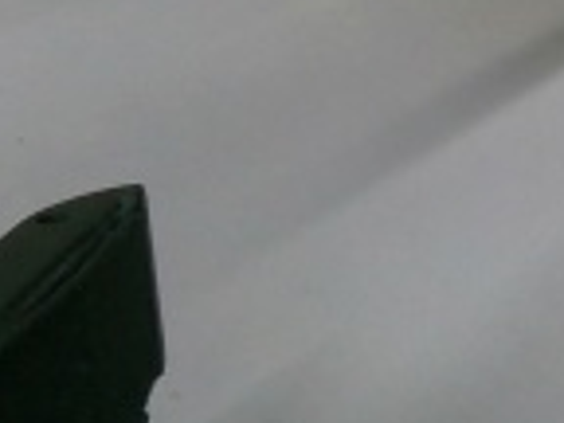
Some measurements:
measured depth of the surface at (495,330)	5.5 inches
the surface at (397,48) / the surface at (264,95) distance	1.3 inches
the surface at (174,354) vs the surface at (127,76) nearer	The surface at (174,354)
